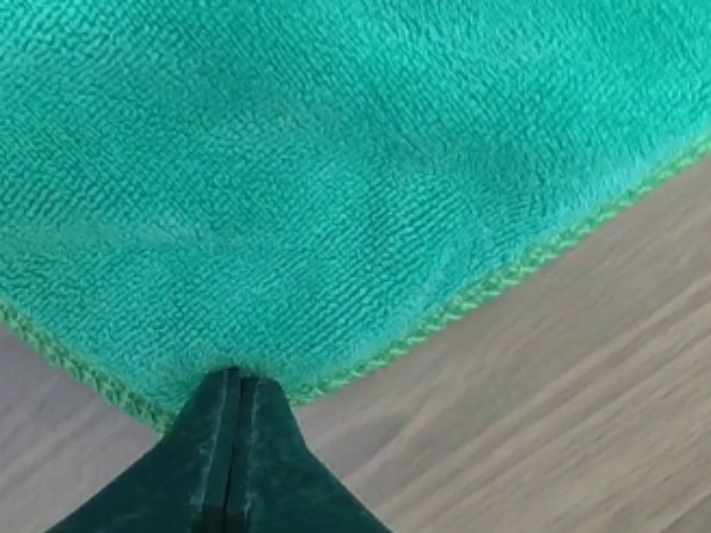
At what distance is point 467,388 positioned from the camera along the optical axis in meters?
0.154

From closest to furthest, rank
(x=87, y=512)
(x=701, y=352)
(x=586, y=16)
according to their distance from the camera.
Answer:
(x=87, y=512) < (x=586, y=16) < (x=701, y=352)

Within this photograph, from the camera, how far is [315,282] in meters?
0.136

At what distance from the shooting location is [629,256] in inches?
5.73

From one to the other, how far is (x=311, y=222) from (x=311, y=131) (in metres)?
0.014

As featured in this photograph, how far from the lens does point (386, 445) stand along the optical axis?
0.521 feet

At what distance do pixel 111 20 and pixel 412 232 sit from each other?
2.15 inches

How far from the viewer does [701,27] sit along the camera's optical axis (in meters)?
0.125

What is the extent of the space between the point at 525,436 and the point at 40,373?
3.52 inches

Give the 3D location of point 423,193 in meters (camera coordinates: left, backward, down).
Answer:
(-0.010, -0.132, -0.011)

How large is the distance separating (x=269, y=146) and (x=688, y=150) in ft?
0.210

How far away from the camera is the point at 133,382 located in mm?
141

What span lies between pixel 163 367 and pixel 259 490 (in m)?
0.056

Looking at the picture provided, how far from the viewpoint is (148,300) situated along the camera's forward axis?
135mm

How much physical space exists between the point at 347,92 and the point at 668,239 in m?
0.061

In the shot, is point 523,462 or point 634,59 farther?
point 523,462

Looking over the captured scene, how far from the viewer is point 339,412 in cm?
15.4

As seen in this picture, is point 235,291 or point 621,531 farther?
point 621,531

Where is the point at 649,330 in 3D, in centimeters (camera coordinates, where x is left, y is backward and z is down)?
(-5.1, -15.3, 1.1)

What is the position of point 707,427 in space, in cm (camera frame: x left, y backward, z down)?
(-6.6, -16.5, 3.1)

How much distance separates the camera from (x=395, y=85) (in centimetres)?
12.2

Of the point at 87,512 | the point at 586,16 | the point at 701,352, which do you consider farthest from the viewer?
the point at 701,352
